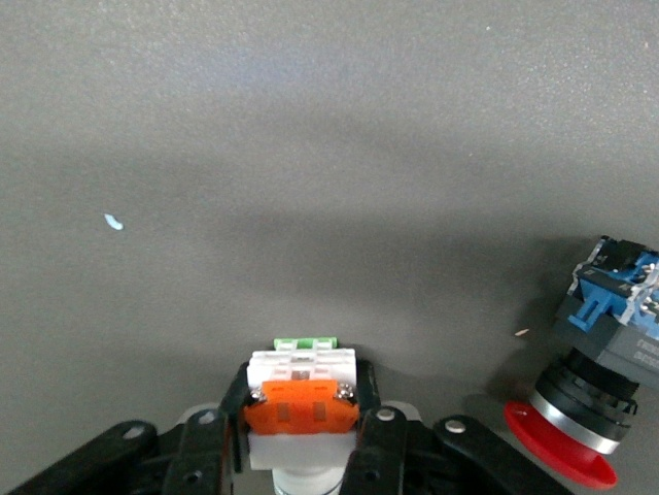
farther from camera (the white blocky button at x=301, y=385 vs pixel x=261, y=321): pixel x=261, y=321
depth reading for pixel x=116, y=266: 0.14m
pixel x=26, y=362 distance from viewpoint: 0.16m
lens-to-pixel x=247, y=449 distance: 0.13m
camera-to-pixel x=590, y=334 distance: 0.13m
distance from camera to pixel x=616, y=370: 0.12m
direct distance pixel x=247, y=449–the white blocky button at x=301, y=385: 0.03m
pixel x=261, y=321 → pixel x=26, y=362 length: 0.10m
